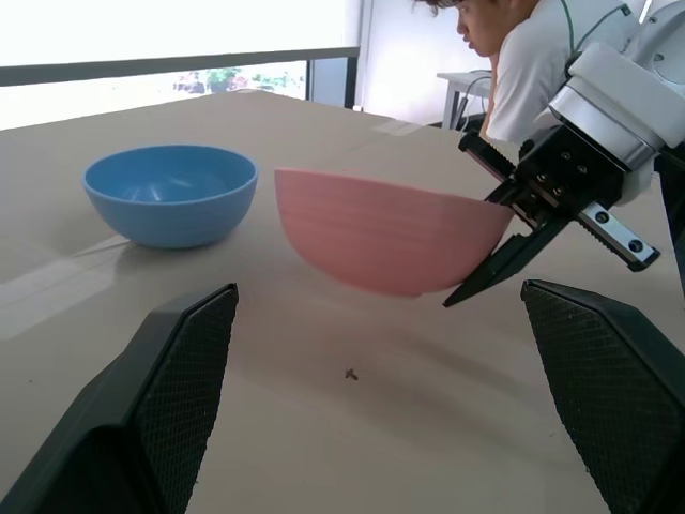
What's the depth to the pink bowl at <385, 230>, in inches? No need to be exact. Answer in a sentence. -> I'd say 8 inches.
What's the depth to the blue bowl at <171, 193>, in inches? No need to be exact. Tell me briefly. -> 16 inches or so.
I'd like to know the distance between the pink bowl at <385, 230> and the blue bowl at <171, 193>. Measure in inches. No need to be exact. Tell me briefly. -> 11 inches
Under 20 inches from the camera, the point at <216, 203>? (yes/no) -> yes
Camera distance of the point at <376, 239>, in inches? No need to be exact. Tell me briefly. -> About 8 inches.
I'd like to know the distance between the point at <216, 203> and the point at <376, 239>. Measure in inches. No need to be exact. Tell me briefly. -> 6 inches or so.
